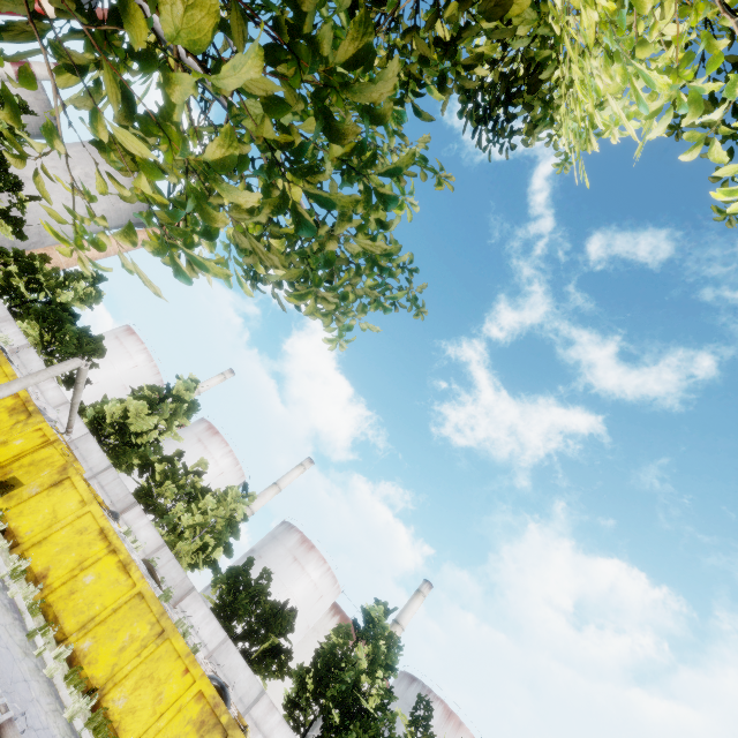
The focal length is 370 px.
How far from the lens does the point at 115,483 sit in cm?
2106

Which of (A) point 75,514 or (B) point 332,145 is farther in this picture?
(A) point 75,514

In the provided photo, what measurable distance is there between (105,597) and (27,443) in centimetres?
782

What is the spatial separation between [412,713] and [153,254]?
2870 cm

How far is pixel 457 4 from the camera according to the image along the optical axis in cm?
319

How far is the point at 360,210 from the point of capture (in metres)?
2.31

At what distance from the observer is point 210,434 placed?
182 ft

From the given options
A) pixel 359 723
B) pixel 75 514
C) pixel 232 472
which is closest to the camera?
pixel 75 514

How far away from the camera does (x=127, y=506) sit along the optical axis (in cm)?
2047

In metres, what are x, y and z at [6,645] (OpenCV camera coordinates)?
(-8.62, 6.57, 8.77)

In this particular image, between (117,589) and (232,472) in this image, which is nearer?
(117,589)

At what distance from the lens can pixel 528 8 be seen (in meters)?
3.40

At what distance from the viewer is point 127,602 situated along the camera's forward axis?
12.3 metres

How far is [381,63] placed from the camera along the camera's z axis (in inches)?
131

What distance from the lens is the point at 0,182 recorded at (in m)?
31.1

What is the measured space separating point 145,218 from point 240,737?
15022mm

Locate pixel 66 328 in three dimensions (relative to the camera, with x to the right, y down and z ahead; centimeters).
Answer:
(-2311, -313, 2817)

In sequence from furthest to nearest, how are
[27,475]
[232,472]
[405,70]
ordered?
[232,472] → [27,475] → [405,70]

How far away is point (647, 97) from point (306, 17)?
377cm

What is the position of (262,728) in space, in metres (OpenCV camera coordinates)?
(-4.73, 15.92, 16.36)

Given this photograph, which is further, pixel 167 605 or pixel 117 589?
pixel 167 605

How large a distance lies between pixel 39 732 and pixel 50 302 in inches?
1328

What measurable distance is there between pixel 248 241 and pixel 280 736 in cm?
2239
